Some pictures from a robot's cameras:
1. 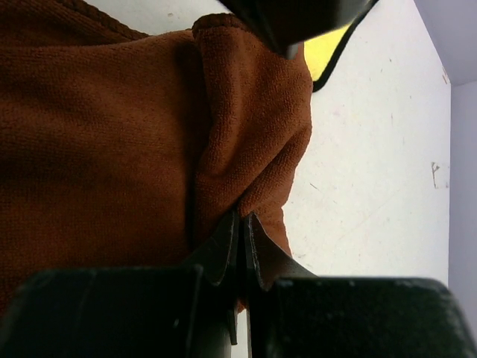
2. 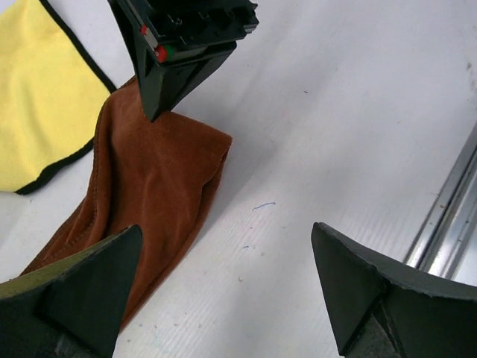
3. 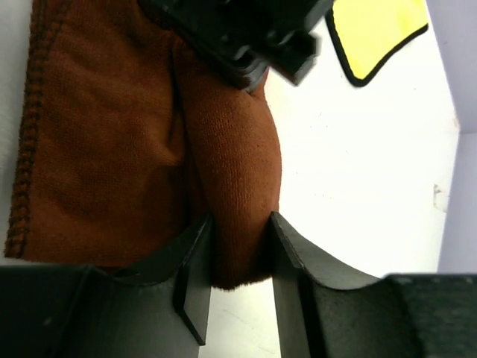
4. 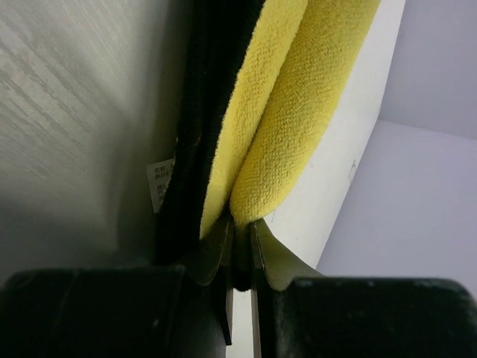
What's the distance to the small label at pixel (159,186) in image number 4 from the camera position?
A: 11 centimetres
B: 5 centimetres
A
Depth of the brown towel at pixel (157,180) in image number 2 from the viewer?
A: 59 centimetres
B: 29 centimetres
B
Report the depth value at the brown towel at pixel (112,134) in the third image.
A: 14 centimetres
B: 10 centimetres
A
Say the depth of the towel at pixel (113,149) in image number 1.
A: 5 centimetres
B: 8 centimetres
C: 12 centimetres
C
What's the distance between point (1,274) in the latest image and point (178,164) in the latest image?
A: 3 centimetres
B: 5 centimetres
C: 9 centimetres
B
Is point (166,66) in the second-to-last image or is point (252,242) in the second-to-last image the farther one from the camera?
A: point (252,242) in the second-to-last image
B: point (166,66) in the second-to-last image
B
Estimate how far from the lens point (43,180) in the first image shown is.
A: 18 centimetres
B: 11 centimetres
B
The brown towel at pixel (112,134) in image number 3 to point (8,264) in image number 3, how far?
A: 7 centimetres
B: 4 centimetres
A
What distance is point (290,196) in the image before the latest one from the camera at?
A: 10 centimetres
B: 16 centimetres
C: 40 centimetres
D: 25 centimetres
D
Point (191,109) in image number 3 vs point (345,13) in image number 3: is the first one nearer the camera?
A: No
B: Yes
B
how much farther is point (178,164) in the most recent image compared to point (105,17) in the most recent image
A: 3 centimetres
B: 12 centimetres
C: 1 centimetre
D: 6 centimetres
A
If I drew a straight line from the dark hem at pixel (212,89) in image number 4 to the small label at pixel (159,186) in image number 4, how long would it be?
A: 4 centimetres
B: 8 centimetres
A
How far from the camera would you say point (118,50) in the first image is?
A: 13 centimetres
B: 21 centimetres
A
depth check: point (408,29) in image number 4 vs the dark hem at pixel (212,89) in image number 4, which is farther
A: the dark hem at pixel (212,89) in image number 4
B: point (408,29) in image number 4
B
